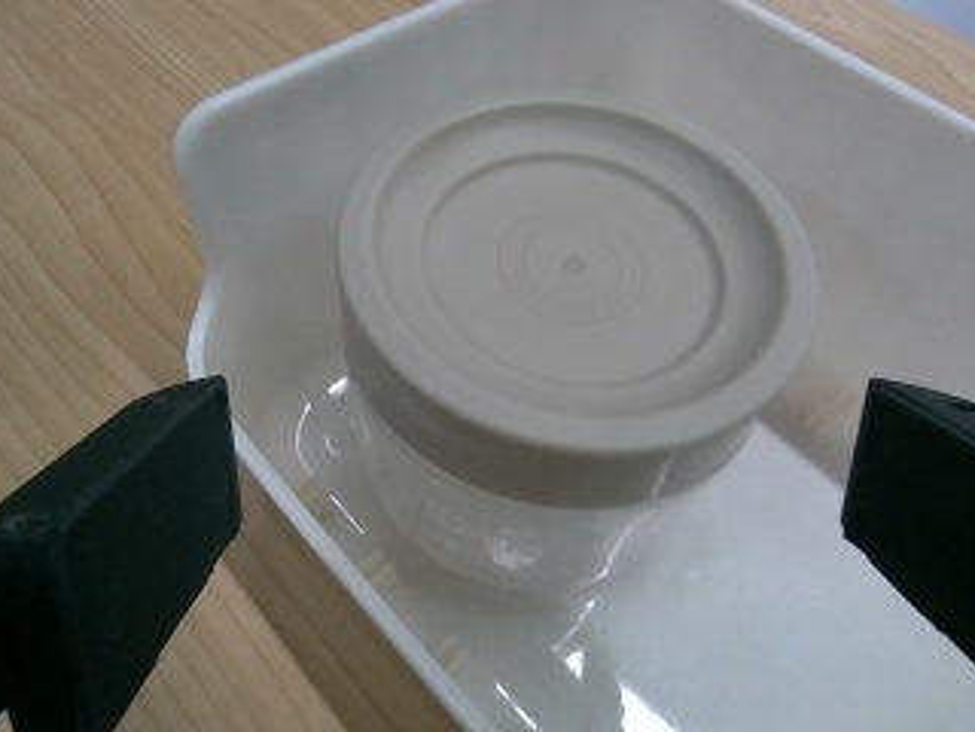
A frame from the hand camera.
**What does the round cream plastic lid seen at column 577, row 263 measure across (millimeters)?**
Best guess: 75 millimeters.

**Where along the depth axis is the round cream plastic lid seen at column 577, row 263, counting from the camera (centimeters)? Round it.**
It's roughly 11 centimeters from the lens.

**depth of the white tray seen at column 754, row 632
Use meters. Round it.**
Somewhere near 0.16 meters.

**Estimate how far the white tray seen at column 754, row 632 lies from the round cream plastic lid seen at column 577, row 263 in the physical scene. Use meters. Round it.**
About 0.11 meters.

